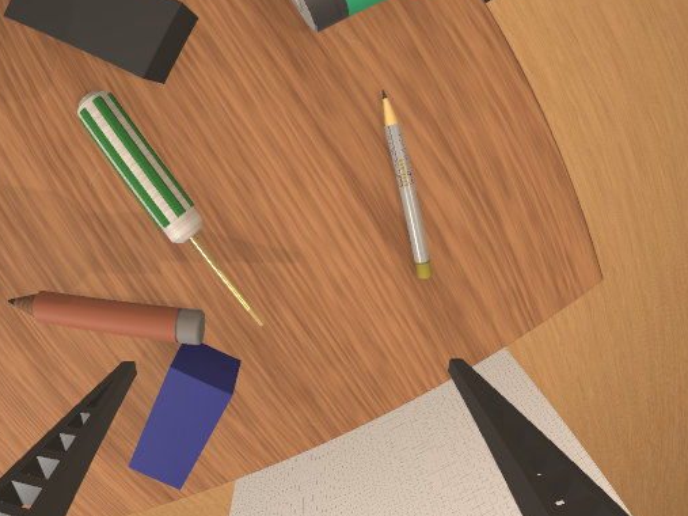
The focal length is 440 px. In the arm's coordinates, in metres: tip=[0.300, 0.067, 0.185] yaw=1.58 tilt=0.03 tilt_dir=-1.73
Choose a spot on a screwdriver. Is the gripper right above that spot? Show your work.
Screwdriver: at (147, 177)
Where the gripper would land: (296, 266)
Error right in the image ≈ -0.062 m
Error up in the image ≈ 0.045 m
Image right, in the arm's axes = (cos(yaw), sin(yaw)) = (cos(1.58), sin(1.58)) = (-0.009, 1.000)
Image up, in the arm's axes = (-sin(yaw), cos(yaw)) = (-1.000, -0.009)
Move = error right · image right + error up · image up = -0.062 · (-0.009, 1.000) + 0.045 · (-1.000, -0.009) = (-0.044, -0.062) m
Target = tip + move = (0.300, 0.067) + (-0.044, -0.062) = (0.256, 0.005) m
Distance to move = √((-0.044)² + (-0.062)²) = 0.076 m
Lined up (within 0.02 m)? 0.076 ≥ 0.02, so no
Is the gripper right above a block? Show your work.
Block: at (185, 413)
Where the gripper would land: (296, 266)
Error right in the image ≈ -0.052 m
Error up in the image ≈ -0.063 m
Image right, in the arm's axes = (cos(yaw), sin(yaw)) = (cos(1.58), sin(1.58)) = (-0.009, 1.000)
Image up, in the arm's axes = (-sin(yaw), cos(yaw)) = (-1.000, -0.009)
Move = error right · image right + error up · image up = -0.052 · (-0.009, 1.000) + (-0.063) · (-1.000, -0.009) = (0.063, -0.051) m
Target = tip + move = (0.300, 0.067) + (0.063, -0.051) = (0.363, 0.016) m
Distance to move = √(0.063² + (-0.051)²) = 0.081 m
Lined up (within 0.02 m)? 0.081 ≥ 0.02, so no
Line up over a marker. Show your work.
Marker: at (116, 317)
Where the gripper would land: (296, 266)
Error right in the image ≈ -0.085 m
Error up in the image ≈ -0.020 m
Image right, in the arm's axes = (cos(yaw), sin(yaw)) = (cos(1.58), sin(1.58)) = (-0.009, 1.000)
Image up, in the arm's axes = (-sin(yaw), cos(yaw)) = (-1.000, -0.009)
Move = error right · image right + error up · image up = -0.085 · (-0.009, 1.000) + (-0.020) · (-1.000, -0.009) = (0.021, -0.085) m
Target = tip + move = (0.300, 0.067) + (0.021, -0.085) = (0.321, -0.018) m
Distance to move = √(0.021² + (-0.085)²) = 0.088 m
Lined up before moving (within 0.02 m)? 0.088 ≥ 0.02, so no
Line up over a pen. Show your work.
Pen: at (407, 190)
Where the gripper would land: (296, 266)
Error right in the image ≈ 0.049 m
Error up in the image ≈ 0.037 m
Image right, in the arm's axes = (cos(yaw), sin(yaw)) = (cos(1.58), sin(1.58)) = (-0.009, 1.000)
Image up, in the arm's axes = (-sin(yaw), cos(yaw)) = (-1.000, -0.009)
Move = error right · image right + error up · image up = 0.049 · (-0.009, 1.000) + 0.037 · (-1.000, -0.009) = (-0.037, 0.049) m
Target = tip + move = (0.300, 0.067) + (-0.037, 0.049) = (0.263, 0.116) m
Distance to move = √((-0.037)² + 0.049²) = 0.061 m
Lined up before moving (within 0.02 m)? 0.061 ≥ 0.02, so no
